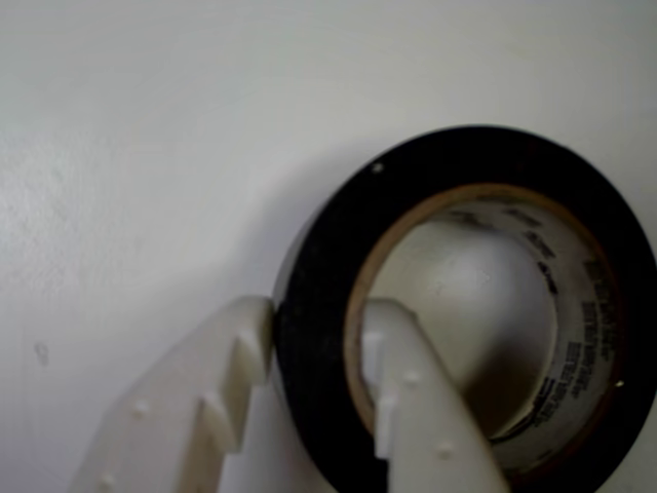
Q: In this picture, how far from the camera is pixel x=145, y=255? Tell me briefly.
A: Measured from the camera, pixel x=145, y=255 is 135 mm away.
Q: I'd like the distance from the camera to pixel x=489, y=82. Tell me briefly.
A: Pixel x=489, y=82 lies at roughly 154 mm from the camera.
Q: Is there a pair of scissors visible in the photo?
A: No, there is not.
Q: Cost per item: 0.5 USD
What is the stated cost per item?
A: 0.5 USD
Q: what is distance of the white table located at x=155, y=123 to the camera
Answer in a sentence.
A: The white table located at x=155, y=123 is at a depth of 138 mm.
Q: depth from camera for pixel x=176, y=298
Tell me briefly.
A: Pixel x=176, y=298 lies at roughly 135 mm from the camera.
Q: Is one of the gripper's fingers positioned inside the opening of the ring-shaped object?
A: Yes, one finger is positioned inside the opening.
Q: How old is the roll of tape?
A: The age of the roll cannot be determined from the photo.
